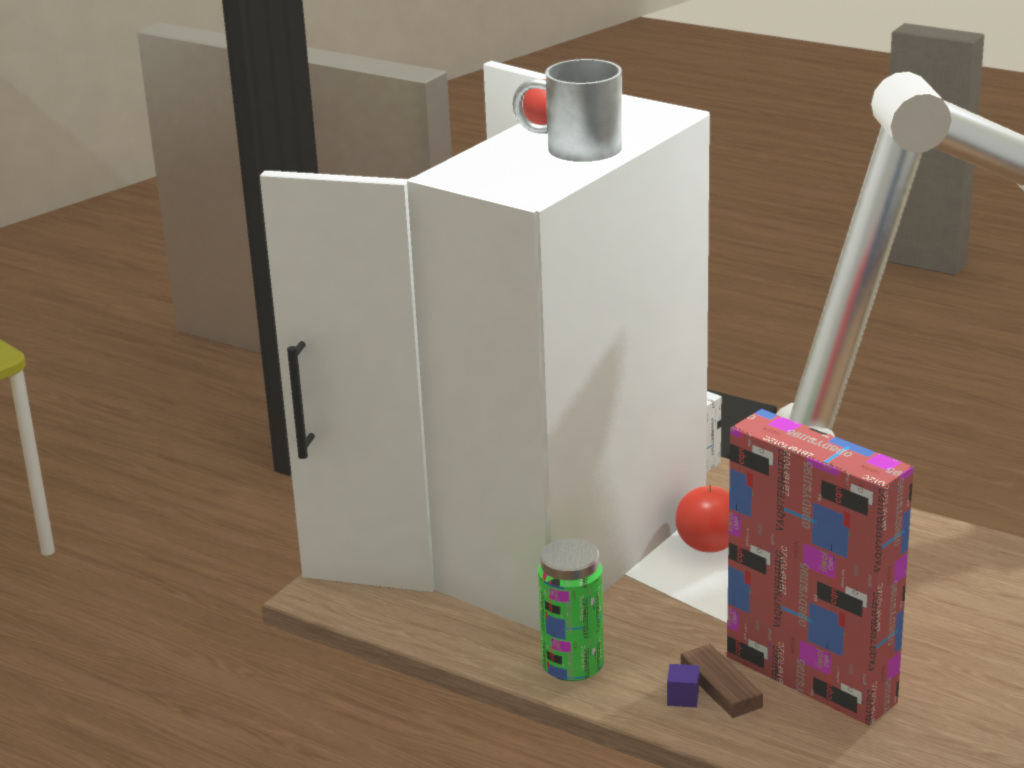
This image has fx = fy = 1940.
Operator: Determine whether the jar is narrower than 0.043 metres.
Robot: No.
Operator: What's the mug's width? (in m)
Robot: 0.12 metres.
Operator: What is the maximum extent of the jar? (in m)
Robot: 0.15 metres.
